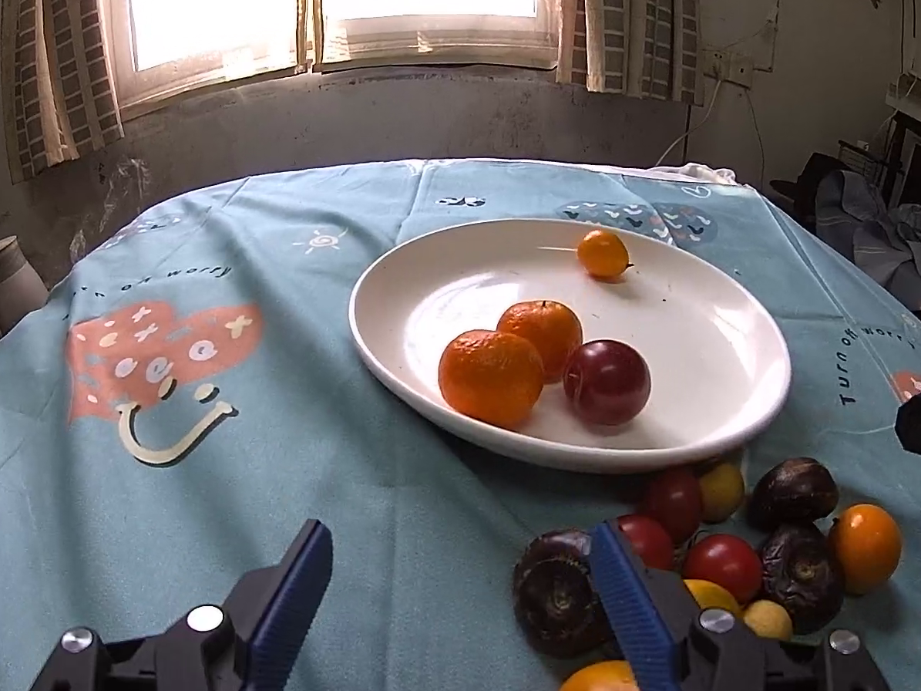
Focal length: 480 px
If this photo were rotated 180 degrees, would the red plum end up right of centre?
No.
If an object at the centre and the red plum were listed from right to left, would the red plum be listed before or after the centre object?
Before.
